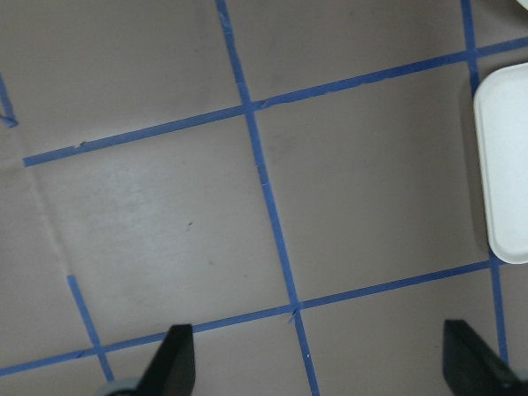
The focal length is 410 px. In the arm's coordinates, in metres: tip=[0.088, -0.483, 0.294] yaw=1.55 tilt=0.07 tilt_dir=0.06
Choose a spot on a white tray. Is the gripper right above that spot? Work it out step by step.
White tray: pixel (520, 101)
Where the gripper would land: (295, 187)
Offset right in the image ≈ 0.240 m
Offset up in the image ≈ 0.088 m
Image right, in the arm's axes = (cos(yaw), sin(yaw)) = (cos(1.55), sin(1.55)) = (0.021, 1.000)
Image up, in the arm's axes = (-sin(yaw), cos(yaw)) = (-1.000, 0.021)
Move = offset right × image right + offset up × image up = 0.240 × (0.021, 1.000) + 0.088 × (-1.000, 0.021) = (-0.083, 0.242) m
Target = tip + move = (0.088, -0.483) + (-0.083, 0.242) = (0.005, -0.241) m
Distance to move = √((-0.083)² + 0.242²) = 0.256 m
Lined up (within 0.02 m)? 0.256 ≥ 0.02, so no
